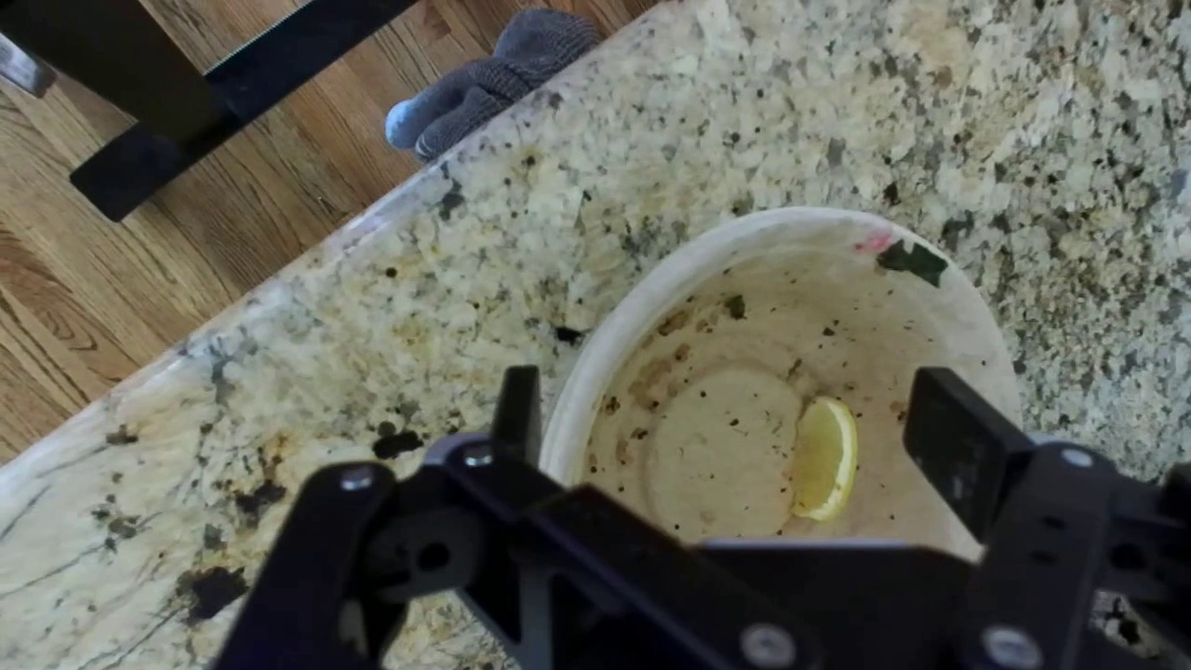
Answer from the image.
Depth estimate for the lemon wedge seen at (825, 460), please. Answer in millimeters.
about 288 millimeters

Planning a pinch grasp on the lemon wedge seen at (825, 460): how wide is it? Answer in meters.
about 0.026 meters

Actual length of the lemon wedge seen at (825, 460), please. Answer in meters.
about 0.054 meters

